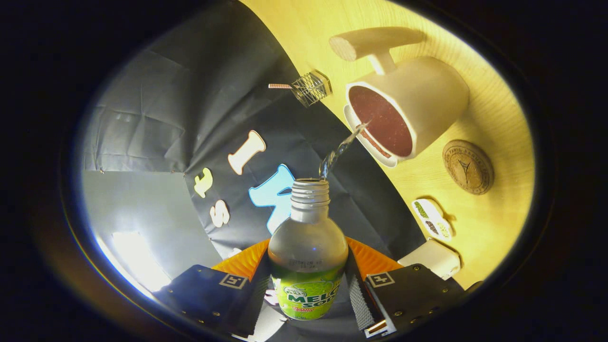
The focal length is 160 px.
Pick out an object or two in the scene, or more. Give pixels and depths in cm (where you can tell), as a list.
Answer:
- bench (498, 204)
- thin clear stream (342, 149)
- bottle (308, 251): 9.1 cm
- round coaster (468, 167)
- cup (418, 104): 6.2 cm

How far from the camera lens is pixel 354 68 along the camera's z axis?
208 millimetres

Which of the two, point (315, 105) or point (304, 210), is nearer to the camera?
point (304, 210)

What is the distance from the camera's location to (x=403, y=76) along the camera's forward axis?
6.3cm

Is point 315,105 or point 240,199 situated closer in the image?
point 315,105

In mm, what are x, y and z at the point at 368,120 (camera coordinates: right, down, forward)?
(56, -59, 128)

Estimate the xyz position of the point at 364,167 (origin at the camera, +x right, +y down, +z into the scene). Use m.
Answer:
(0.225, -0.044, 0.596)

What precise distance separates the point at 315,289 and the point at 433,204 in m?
0.291

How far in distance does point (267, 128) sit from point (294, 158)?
270mm

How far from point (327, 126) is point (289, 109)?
0.253 metres

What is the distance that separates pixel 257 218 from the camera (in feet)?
2.509

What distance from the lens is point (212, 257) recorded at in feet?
3.118

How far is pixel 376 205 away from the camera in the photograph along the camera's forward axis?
0.564 m

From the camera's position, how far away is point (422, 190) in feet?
0.913

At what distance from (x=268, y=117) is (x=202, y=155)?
66.8 cm

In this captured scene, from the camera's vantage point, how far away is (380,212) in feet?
1.827

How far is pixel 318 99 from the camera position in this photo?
45.3cm

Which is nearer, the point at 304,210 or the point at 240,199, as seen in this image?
the point at 304,210
